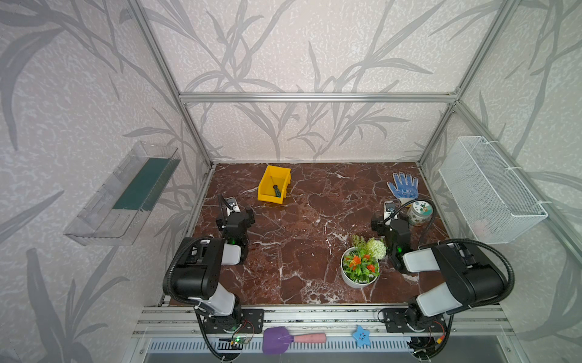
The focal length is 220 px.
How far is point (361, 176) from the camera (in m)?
1.19
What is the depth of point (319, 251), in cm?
91.6
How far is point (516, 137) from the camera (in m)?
0.73
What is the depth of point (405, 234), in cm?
70.3
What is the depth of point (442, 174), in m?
0.92
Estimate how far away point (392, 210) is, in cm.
79.8
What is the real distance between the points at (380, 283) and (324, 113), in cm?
76.2
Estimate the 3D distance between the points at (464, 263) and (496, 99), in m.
0.64
